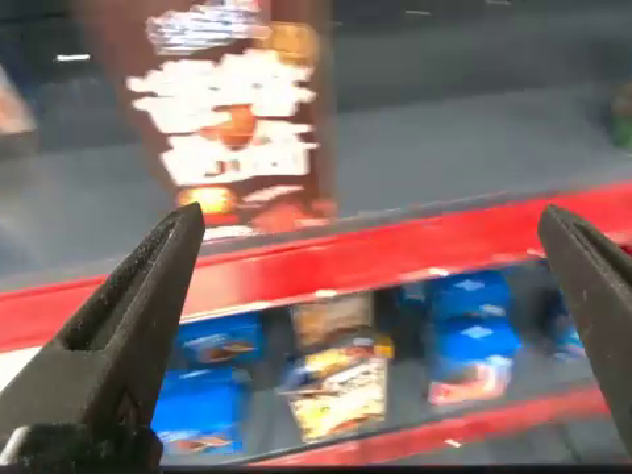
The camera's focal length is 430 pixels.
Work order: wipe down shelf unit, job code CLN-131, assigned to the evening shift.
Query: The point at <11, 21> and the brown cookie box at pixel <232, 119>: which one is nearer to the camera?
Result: brown cookie box at pixel <232, 119>
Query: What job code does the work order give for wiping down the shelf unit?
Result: The job code is CLN-131.
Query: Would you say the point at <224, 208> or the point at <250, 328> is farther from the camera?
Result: point at <250, 328>
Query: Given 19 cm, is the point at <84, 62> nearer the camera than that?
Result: no
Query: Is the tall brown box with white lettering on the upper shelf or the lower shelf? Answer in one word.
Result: Upper.
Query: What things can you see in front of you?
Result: I can see store-style shelves with red edges, a tall brown box with white lettering, several blue packages and a brown and yellow package, with my two dark gripper fingers at the sides.
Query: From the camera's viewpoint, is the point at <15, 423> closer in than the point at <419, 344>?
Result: yes
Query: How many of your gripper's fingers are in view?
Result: Two fingers.
